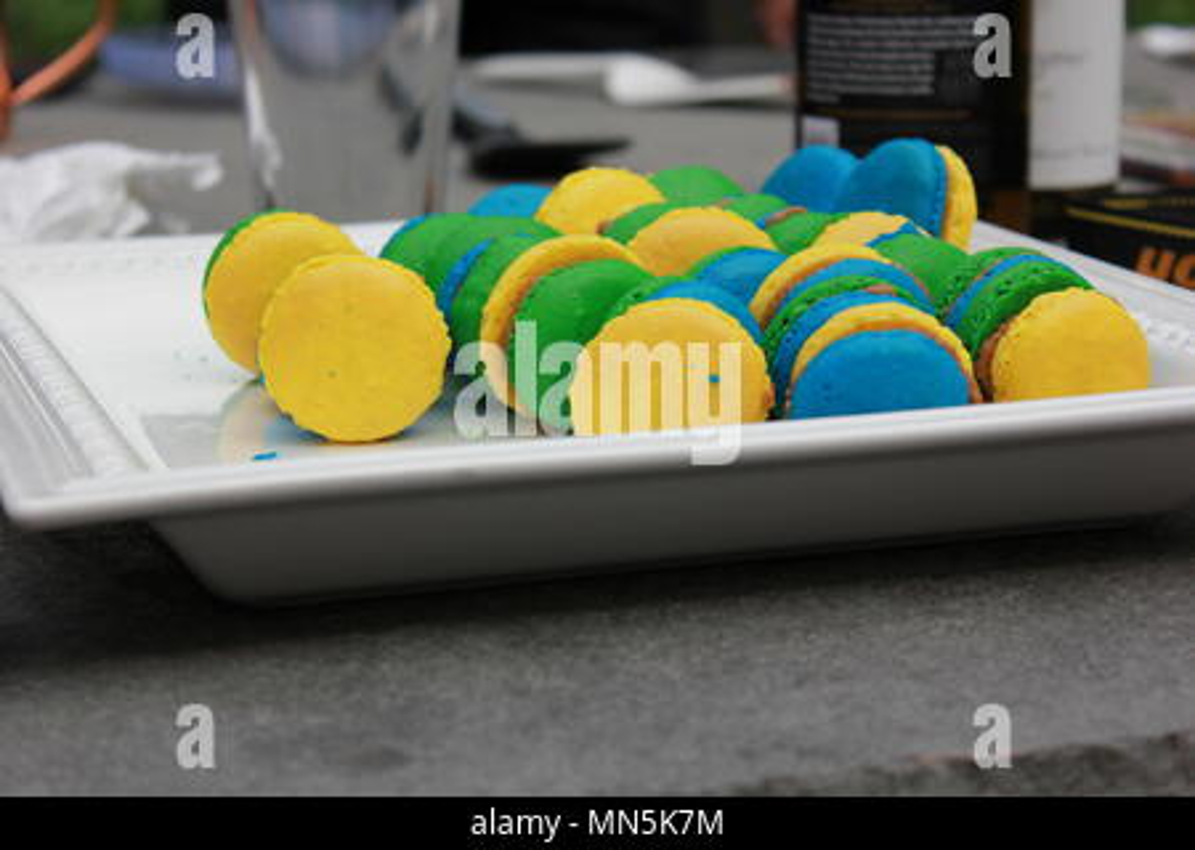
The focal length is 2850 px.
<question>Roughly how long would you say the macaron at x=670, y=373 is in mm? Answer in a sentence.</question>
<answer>Based on the photo, the length of the macaron at x=670, y=373 is estimated at 44 millimetres.</answer>
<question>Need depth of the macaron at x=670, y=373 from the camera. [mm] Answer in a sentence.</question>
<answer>The photo places the macaron at x=670, y=373 at a depth of 645 millimetres.</answer>
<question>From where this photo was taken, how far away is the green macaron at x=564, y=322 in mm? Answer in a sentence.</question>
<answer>Measured from the camera, the green macaron at x=564, y=322 is 694 millimetres away.</answer>
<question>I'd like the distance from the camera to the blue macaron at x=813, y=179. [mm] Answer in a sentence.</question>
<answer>Measured from the camera, the blue macaron at x=813, y=179 is 856 millimetres away.</answer>
